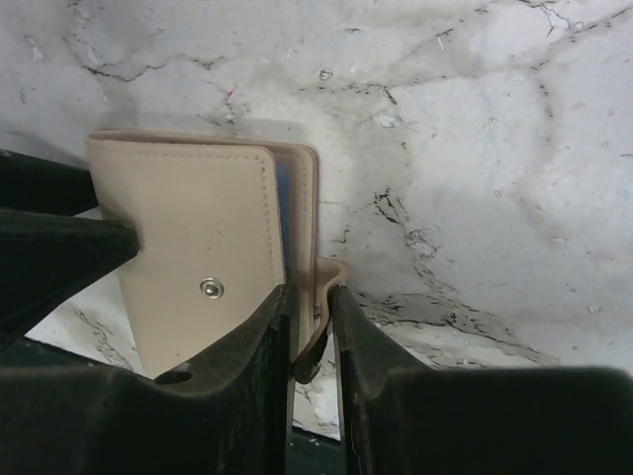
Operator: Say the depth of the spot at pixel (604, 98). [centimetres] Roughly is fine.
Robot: Estimated at 11 cm.
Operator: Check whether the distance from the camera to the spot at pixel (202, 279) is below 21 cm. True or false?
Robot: true
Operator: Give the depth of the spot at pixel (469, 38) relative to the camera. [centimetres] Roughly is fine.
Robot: Close to 12 cm.
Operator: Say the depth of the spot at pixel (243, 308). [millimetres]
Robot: Roughly 156 mm from the viewpoint.
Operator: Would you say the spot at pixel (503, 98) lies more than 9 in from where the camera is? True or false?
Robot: false
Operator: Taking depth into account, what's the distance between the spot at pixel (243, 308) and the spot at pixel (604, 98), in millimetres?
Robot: Approximately 129 mm.
